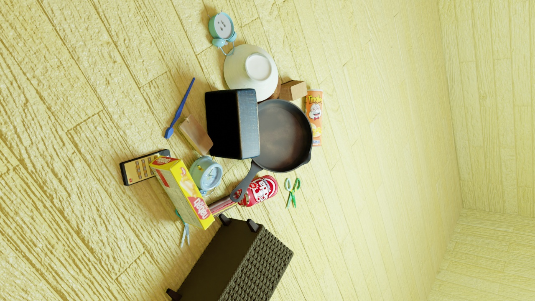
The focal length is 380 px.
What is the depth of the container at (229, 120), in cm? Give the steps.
Edge pixels: (232, 89), (232, 159)
True size parallel to the image plane ≈ 19.2 cm
Size in the image = 159 − 89 = 70 px
Distance = focal length × true size ÷ size in the image = 380 × 19.2 ÷ 70 = 104.2 cm
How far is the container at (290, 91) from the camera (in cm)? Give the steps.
Edge pixels: (279, 90), (307, 90)
True size parallel to the image plane ≈ 9.5 cm
Size in the image = 307 − 279 = 28 px
Distance = focal length × true size ÷ size in the image = 380 × 9.5 ÷ 28 = 128.9 cm
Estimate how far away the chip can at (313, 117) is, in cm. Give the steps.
Edge pixels: (313, 89), (313, 146)
True size parallel to the image plane ≈ 21.3 cm
Size in the image = 146 − 89 = 57 px
Distance = focal length × true size ÷ size in the image = 380 × 21.3 ÷ 57 = 142.0 cm
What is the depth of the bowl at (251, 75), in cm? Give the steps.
Edge pixels: (256, 45), (256, 101)
True size parallel to the image plane ≈ 16.4 cm
Size in the image = 101 − 45 = 56 px
Distance = focal length × true size ÷ size in the image = 380 × 16.4 ÷ 56 = 111.3 cm
